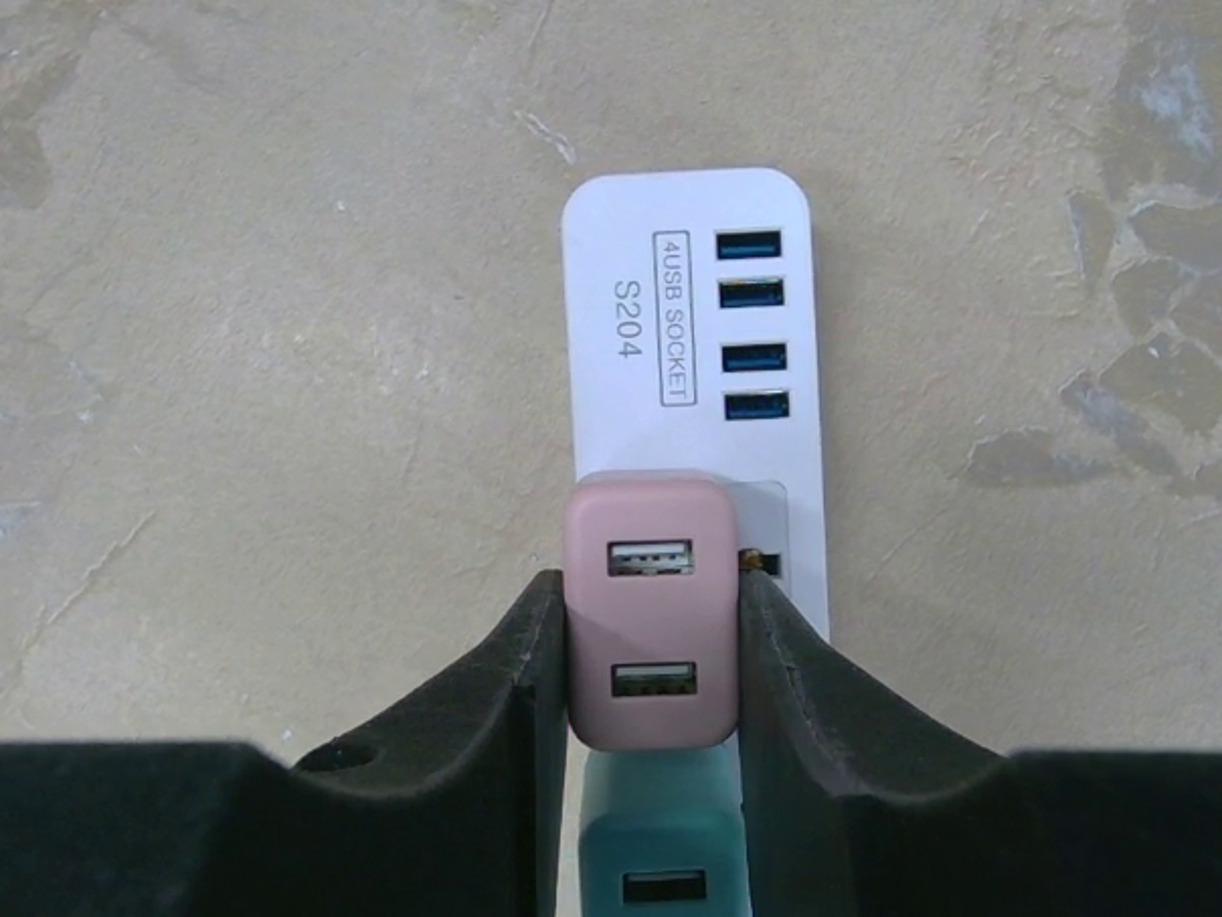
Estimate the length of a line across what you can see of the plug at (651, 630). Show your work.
Actual size ~ 4.1 cm
Endpoints: (651, 472), (651, 747)
Apparent size = 747 - 472 = 275 px
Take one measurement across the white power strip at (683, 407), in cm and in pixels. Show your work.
Actual size ~ 4.8 cm
Endpoints: (573, 412), (817, 401)
Apparent size = sqrt((817 - 573)**2 + (412 - 401)**2) = 244 px
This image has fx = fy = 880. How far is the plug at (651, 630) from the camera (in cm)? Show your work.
Depth = focal length * actual size / apparent size = 880 * 4.1 / 275 = 13.1 cm
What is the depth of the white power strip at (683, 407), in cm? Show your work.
Depth = focal length * actual size / apparent size = 880 * 4.8 / 244 = 17.3 cm
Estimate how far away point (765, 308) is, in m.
0.170
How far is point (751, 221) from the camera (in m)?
0.169
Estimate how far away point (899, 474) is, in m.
0.203
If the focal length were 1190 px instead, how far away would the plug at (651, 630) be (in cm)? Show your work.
Depth = focal length * actual size / apparent size = 1190 * 4.1 / 275 = 17.7 cm
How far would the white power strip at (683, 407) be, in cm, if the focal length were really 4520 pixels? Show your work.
Depth = focal length * actual size / apparent size = 4520 * 4.8 / 244 = 88.9 cm
